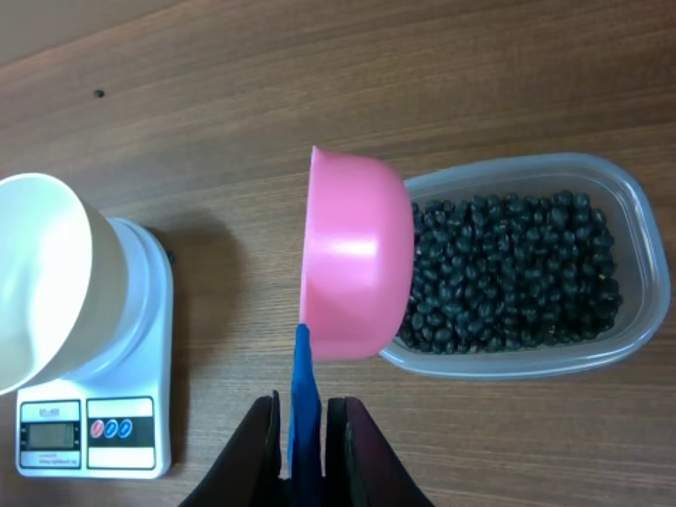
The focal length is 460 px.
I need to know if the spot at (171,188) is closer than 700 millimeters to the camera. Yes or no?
Yes
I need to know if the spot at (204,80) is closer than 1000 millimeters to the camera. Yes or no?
Yes
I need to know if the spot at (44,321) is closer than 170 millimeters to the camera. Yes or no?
No
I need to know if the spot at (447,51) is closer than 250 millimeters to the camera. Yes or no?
No
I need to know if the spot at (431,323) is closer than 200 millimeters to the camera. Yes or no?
No
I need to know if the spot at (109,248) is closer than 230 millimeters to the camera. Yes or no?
No
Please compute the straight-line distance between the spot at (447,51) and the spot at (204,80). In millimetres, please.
About 234 millimeters, straight-line.
